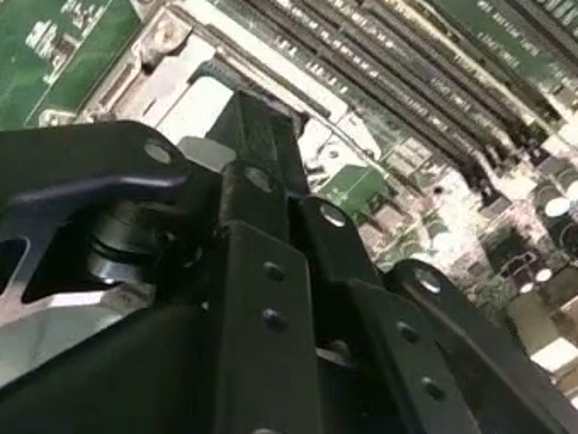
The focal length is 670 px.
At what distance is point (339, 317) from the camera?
104mm

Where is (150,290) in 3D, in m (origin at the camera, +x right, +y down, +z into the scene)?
(-0.023, 0.012, 0.113)

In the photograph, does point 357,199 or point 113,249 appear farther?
point 357,199

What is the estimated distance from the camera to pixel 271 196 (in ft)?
0.410

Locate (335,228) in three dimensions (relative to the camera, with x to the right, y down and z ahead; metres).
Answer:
(0.008, 0.002, 0.125)

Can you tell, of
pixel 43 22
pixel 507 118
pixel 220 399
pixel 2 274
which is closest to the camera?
pixel 220 399

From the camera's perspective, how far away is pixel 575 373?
0.911 ft

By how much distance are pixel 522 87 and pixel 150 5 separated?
12.4 cm

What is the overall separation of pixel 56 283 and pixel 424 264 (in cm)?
6.5

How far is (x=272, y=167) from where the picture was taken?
0.449ft

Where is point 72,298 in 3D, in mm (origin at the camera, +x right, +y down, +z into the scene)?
(-35, 13, 105)

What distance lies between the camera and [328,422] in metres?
0.083

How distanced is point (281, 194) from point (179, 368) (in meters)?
0.055

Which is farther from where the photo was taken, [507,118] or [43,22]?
[507,118]

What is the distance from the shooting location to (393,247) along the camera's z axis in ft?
0.892

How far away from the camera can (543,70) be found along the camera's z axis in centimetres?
23.0

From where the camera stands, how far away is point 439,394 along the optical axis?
0.088 m

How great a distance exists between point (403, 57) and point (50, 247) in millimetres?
151

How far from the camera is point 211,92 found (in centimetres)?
21.4

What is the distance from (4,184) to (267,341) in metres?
0.039

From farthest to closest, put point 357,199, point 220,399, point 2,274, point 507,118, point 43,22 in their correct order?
point 357,199
point 507,118
point 43,22
point 2,274
point 220,399

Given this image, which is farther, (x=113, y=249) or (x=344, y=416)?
(x=113, y=249)

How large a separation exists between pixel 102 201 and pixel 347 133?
5.75 inches
